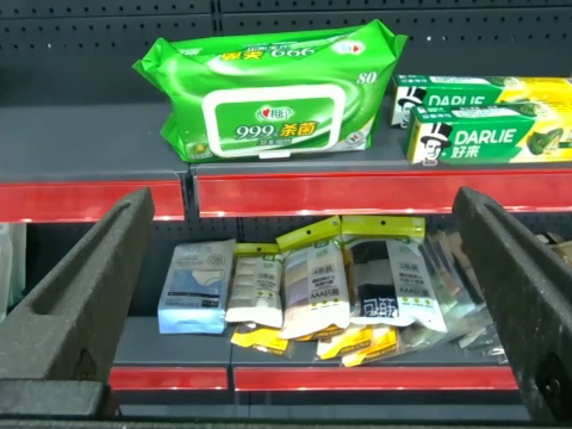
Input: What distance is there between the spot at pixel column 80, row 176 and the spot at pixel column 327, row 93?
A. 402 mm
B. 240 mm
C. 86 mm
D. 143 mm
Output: B
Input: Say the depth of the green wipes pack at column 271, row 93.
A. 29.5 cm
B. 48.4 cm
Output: A
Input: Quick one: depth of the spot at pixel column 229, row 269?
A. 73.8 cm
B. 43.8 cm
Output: A
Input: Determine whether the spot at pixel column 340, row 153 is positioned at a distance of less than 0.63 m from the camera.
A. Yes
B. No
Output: A
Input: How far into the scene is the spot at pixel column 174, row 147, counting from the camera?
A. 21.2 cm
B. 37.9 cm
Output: B
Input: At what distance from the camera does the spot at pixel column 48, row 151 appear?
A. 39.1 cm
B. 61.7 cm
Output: A
